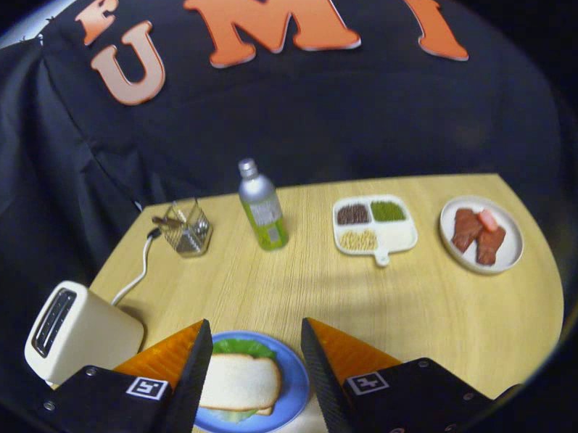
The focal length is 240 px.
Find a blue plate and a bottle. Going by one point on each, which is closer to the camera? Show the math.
Blue plate: at (294, 391), depth ~ 23.3 cm
Bottle: at (262, 205), depth ~ 38.8 cm
Comparison: 23.3 < 38.8
Answer: blue plate
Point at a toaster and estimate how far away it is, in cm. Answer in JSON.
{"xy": [80, 332], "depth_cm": 24.3}
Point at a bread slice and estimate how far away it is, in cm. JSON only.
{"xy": [241, 382], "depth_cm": 25.2}
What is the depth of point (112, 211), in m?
0.92
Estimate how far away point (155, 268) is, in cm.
53.4
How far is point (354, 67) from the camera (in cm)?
36.5
